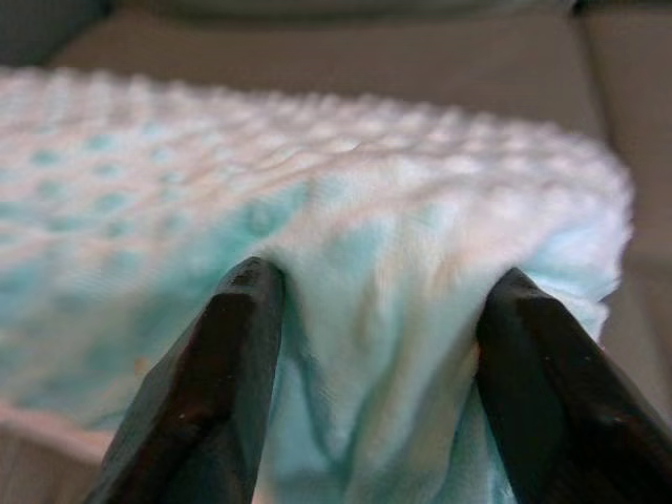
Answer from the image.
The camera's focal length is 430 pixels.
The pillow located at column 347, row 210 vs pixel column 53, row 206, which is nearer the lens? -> pillow located at column 347, row 210
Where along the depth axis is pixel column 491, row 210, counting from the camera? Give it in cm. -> 9.7
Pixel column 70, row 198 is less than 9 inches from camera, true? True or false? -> True
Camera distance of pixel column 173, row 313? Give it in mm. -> 107
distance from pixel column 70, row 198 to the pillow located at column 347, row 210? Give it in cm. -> 8.5
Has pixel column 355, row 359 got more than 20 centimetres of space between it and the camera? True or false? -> False
